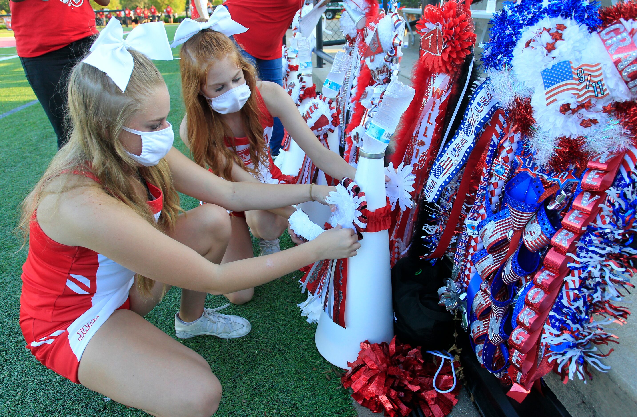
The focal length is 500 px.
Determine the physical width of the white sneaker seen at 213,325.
About 8.4 cm.
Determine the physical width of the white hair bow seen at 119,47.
About 18.6 cm.
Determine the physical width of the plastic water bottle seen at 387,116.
About 5.4 cm.
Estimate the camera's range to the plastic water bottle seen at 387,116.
About 115.1 cm.
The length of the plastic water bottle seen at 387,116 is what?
About 17.9 cm.
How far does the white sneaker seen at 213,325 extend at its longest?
About 23.5 cm.
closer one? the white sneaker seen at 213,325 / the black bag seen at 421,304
The black bag.
